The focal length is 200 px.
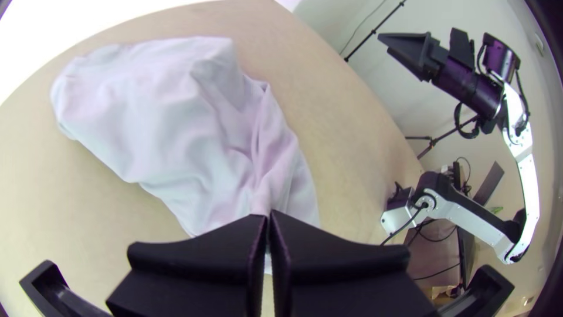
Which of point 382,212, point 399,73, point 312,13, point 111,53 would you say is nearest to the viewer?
point 111,53

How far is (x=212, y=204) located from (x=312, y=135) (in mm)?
217

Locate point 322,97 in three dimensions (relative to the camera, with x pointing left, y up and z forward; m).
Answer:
(-0.113, 0.132, 0.399)

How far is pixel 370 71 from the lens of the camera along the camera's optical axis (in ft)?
4.808

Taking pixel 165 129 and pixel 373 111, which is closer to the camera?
pixel 165 129

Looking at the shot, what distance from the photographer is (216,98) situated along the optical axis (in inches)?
9.22

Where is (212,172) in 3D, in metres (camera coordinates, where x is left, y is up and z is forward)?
(0.056, -0.012, 0.199)

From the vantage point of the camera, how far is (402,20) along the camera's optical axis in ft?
3.416

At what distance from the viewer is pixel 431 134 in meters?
1.417

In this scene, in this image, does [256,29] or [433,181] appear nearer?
[433,181]

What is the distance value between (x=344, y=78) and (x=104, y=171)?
540 millimetres

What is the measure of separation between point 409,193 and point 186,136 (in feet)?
1.326

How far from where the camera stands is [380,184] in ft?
1.255

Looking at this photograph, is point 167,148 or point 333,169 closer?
point 167,148

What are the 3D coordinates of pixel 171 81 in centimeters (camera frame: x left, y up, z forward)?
(11.3, 9.3, 20.4)

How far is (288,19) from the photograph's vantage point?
489mm

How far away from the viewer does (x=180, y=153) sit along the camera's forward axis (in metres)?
0.188

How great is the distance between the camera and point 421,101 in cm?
132.0

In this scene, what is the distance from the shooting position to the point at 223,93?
0.247 metres

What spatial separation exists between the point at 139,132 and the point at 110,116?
5.2 centimetres

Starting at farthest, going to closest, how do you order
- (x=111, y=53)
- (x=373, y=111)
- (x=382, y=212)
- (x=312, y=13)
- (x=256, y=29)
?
(x=312, y=13)
(x=373, y=111)
(x=256, y=29)
(x=382, y=212)
(x=111, y=53)

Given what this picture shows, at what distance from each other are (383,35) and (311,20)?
0.988 m

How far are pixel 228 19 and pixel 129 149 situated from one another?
0.380 metres
